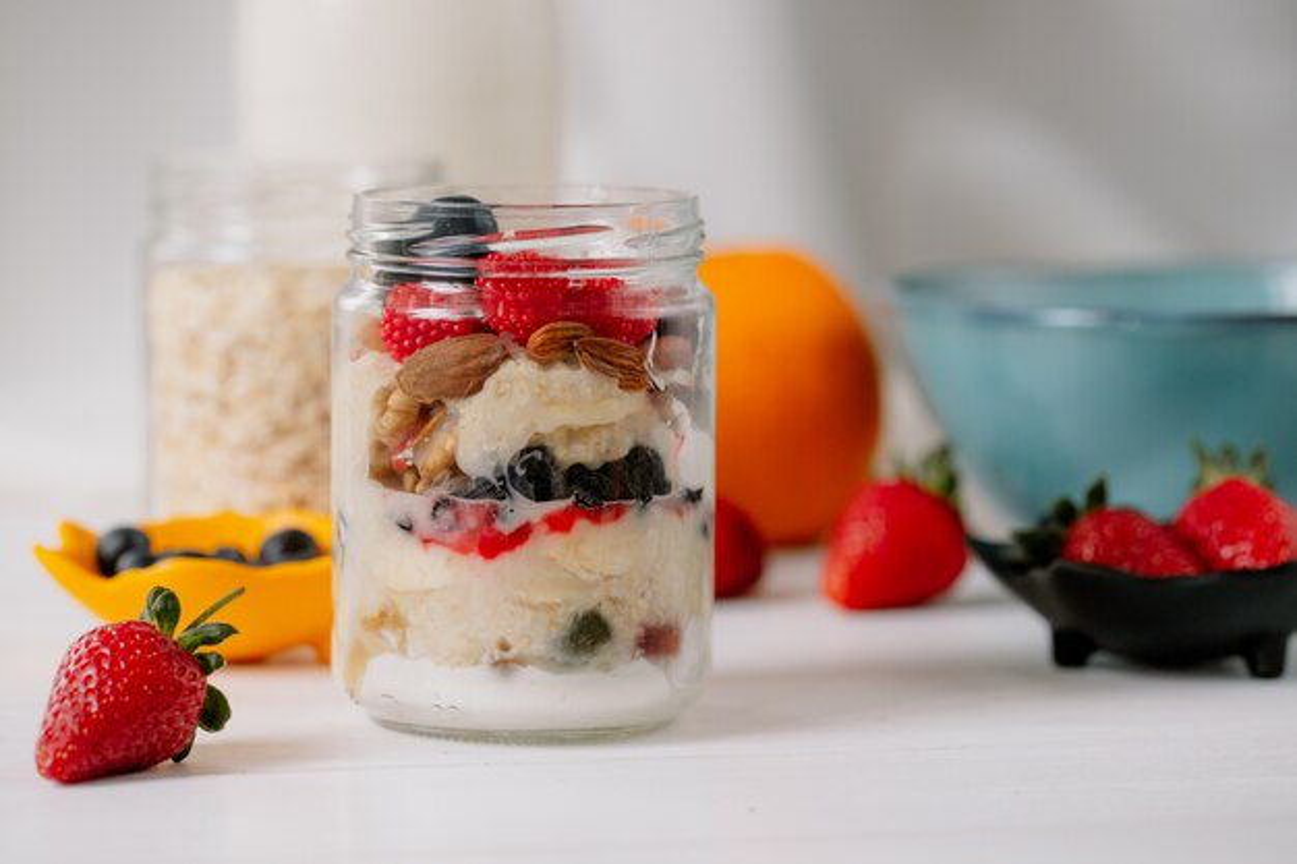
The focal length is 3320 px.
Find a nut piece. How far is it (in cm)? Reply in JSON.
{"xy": [450, 367], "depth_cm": 62.8}
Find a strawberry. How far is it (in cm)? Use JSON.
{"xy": [133, 695], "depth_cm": 61.2}
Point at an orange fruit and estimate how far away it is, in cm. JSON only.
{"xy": [790, 390], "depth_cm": 87.8}
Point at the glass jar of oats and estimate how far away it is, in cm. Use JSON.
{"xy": [525, 461], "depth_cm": 62.8}
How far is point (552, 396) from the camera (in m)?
0.626
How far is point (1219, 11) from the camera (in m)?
1.044
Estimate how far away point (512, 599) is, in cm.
63.4
